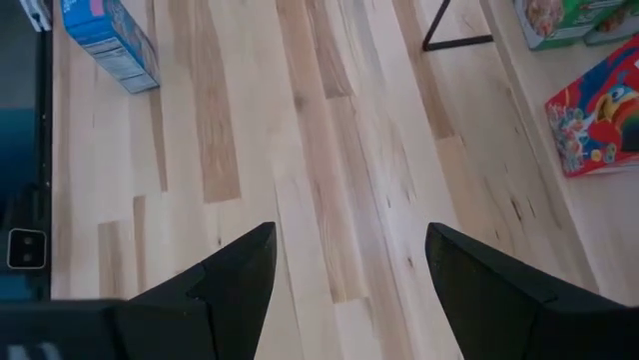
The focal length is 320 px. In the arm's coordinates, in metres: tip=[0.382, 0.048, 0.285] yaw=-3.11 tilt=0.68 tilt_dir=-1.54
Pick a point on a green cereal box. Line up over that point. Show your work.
Green cereal box: at (557, 20)
Going straight down, the gripper lands at: (333, 275)
Gap right in the picture ≈ 0.183 m
Gap up in the picture ≈ 0.196 m
Picture right, in the arm's axes = (cos(yaw), sin(yaw)) = (cos(-3.11), sin(-3.11)) = (-1.000, -0.032)
Picture up, in the arm's axes = (-sin(yaw), cos(yaw)) = (0.032, -1.000)
Move = gap right * picture right + gap up * picture up = 0.183 * (-1.000, -0.032) + 0.196 * (0.032, -1.000) = (-0.177, -0.202) m
Goal = tip + move = (0.382, 0.048) + (-0.177, -0.202) = (0.205, -0.154) m
Distance to move = sqrt((-0.177)^2 + (-0.202)^2) = 0.269 m
Lined up before the move (within 0.02 m)? 0.269 >= 0.02, so no
